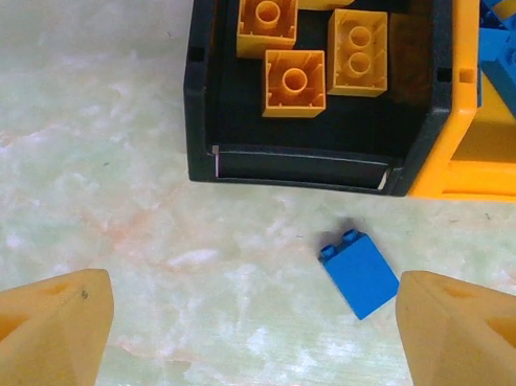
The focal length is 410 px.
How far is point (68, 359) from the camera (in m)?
0.074
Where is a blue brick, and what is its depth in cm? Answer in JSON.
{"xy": [360, 273], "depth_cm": 23.6}
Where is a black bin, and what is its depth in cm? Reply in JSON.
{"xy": [197, 96], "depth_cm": 18.3}
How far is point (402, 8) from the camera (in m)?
0.227
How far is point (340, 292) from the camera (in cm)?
23.6
